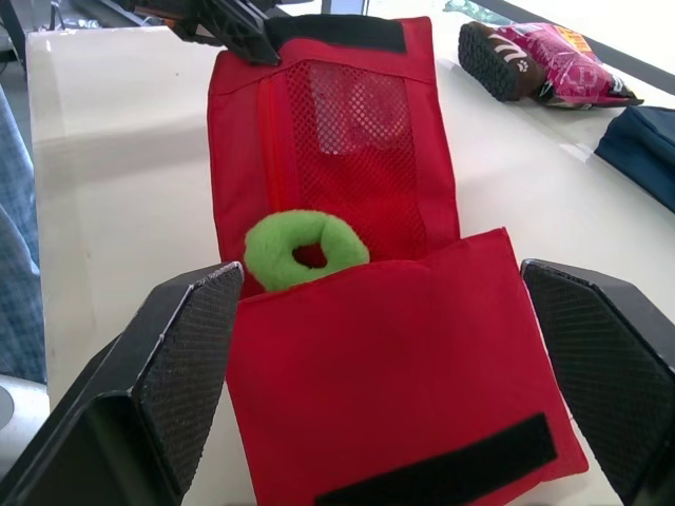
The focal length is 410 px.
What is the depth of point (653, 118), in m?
0.46
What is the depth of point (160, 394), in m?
0.06
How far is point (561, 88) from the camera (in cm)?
52.4
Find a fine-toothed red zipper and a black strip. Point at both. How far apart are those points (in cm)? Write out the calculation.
Fine-toothed red zipper: at (266, 94), depth ≈ 27.7 cm
Black strip: at (352, 31), depth ≈ 29.6 cm
Offset in the image plane ≈ 7.9 cm
Depth offset = 29.6 - 27.7 = 1.9 cm
Distance = sqrt(offset in the image plane^2 + depth offset^2) = sqrt(7.9^2 + 1.9^2) = 8.1 cm
